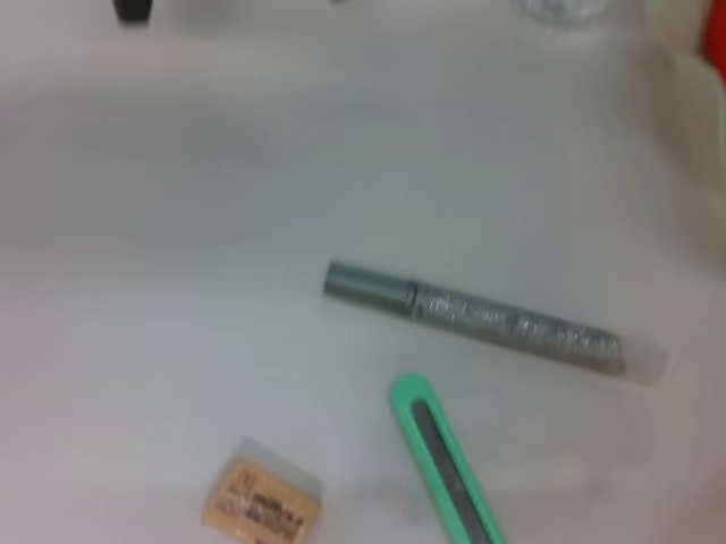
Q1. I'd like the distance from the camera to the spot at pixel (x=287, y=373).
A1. ~24.1 cm.

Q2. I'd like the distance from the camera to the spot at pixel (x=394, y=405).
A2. ~23.9 cm.

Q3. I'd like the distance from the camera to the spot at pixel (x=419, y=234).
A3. ~26.8 cm.

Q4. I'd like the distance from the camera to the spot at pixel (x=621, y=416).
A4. ~25.5 cm.

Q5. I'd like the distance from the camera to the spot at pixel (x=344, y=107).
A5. ~28.3 cm.

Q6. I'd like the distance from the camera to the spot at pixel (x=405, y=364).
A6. ~24.9 cm.

